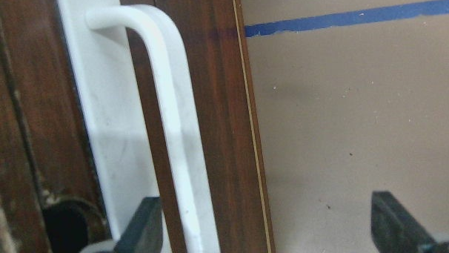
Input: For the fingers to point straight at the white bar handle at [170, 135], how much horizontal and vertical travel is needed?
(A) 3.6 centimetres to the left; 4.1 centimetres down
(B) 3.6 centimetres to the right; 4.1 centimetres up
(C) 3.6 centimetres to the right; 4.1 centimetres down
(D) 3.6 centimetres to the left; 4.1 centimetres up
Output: (D) 3.6 centimetres to the left; 4.1 centimetres up
